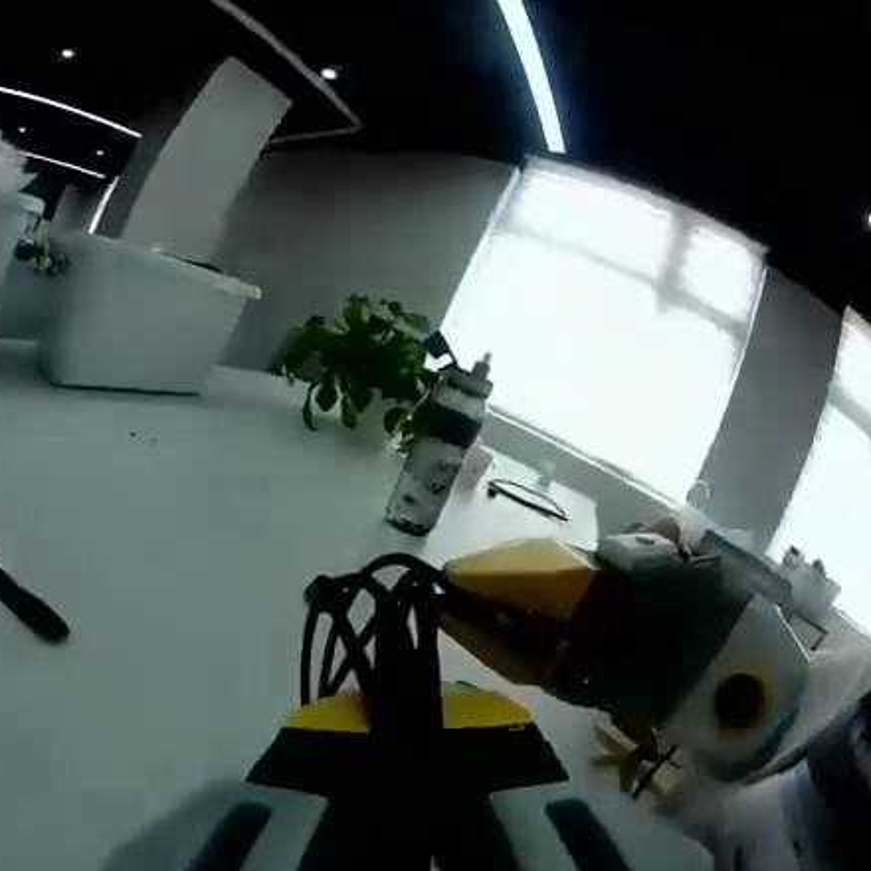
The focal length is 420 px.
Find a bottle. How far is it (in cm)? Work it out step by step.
Pixel: (438, 456)
Edges: (398, 527), (475, 362)
Span in the image = √((475 − 398)² + (527 − 362)²) = 182 px
True span ≈ 22.7 cm
Depth = focal length × true span / span in the image = 420 × 22.7 / 182 = 52.4 cm
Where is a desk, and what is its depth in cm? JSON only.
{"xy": [62, 497], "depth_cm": 26.9}
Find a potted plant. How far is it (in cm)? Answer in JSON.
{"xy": [359, 359], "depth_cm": 83.5}
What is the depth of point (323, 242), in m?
2.80
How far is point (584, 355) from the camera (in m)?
2.18
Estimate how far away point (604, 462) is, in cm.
217.3
